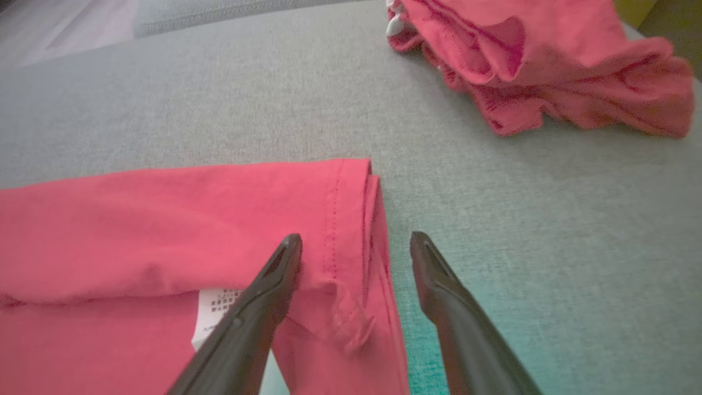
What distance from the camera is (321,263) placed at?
0.364 ft

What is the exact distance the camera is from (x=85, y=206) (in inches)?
5.27

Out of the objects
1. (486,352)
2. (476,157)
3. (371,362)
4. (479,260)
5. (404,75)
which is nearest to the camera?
(486,352)

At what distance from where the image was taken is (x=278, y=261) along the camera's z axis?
0.302ft

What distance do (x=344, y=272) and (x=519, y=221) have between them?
0.301ft

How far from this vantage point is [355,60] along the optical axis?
8.01 inches

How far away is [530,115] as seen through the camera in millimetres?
142

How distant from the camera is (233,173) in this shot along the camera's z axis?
0.14 meters

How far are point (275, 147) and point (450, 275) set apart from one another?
12.4 cm

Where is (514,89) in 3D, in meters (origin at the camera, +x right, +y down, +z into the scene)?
(0.086, -0.068, 0.139)

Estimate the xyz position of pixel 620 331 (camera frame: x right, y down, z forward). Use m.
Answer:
(0.114, 0.047, 0.109)

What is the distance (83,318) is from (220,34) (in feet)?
0.84

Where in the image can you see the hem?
(356, 230)

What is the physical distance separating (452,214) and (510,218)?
0.03 m

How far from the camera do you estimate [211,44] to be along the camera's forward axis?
0.24 m

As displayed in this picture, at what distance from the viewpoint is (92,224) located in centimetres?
13.0

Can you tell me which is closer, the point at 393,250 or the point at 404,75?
the point at 393,250

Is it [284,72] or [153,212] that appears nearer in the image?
[153,212]
